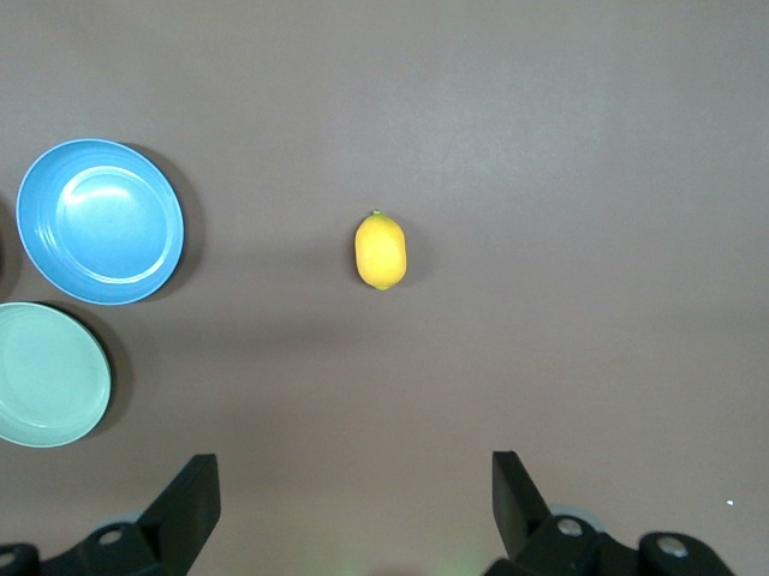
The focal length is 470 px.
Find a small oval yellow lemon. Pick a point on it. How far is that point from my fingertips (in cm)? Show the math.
Where the fingertips would meet: pixel (356, 459), depth ~ 16.4 cm
Small oval yellow lemon: pixel (380, 240), depth ~ 51.5 cm
Ahead = object depth - fingertip depth = 51.5 - 16.4 = 35.1 cm
Right of the fingertips ~ 0.3 cm
Down from the fingertips ~ -11.4 cm
Total distance = sqrt(ahead**2 + right**2 + down**2) = sqrt(35.1**2 + 0.3**2 + (-11.4)**2) = 36.9 cm
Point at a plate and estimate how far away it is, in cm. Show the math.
Location: (100, 222)
Opposite edges: (17, 222), (182, 222)
Apparent span = 182 - 17 = 165 px
Physical span ~ 19.1 cm
Distance = focal length * physical span / apparent span = 470 * 19.1 / 165 = 54.4 cm
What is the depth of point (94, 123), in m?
0.545
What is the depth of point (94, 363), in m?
0.591
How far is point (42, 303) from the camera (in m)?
0.587
